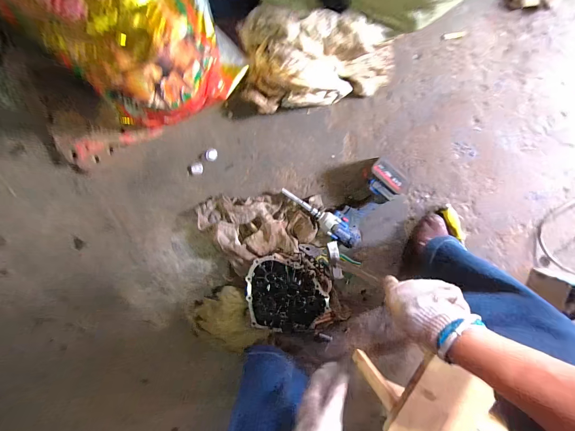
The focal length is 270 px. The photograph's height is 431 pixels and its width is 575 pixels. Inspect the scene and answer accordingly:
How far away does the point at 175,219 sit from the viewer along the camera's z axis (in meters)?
0.837

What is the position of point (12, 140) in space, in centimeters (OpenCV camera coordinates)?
(-80.8, -21.9, 80.6)

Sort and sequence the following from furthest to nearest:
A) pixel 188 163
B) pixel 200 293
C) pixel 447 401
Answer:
pixel 200 293, pixel 188 163, pixel 447 401

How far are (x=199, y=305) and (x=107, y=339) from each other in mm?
249

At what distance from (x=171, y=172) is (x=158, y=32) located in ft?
1.346

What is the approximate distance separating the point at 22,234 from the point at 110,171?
413 millimetres

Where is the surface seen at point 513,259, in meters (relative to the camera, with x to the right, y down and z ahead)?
(0.663, 0.130, 0.803)

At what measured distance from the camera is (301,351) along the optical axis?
0.811 m

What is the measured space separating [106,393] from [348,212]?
83.9 centimetres

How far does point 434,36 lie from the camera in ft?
2.357

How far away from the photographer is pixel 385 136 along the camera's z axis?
0.766 m

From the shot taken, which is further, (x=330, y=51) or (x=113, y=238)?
(x=113, y=238)

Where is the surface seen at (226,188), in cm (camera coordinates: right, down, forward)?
(-17.8, -8.0, 80.0)

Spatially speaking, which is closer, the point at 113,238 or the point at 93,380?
the point at 93,380

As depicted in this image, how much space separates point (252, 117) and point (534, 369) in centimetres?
75.0

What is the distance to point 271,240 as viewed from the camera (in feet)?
2.598

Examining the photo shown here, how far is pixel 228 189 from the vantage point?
31.49 inches

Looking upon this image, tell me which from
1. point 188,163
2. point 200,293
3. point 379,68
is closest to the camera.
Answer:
point 379,68

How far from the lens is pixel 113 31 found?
42.8cm

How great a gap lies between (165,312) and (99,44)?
0.726m

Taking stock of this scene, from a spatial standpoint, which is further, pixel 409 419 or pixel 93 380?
pixel 93 380

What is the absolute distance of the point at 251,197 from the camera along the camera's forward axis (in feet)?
2.611

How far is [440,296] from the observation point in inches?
14.46
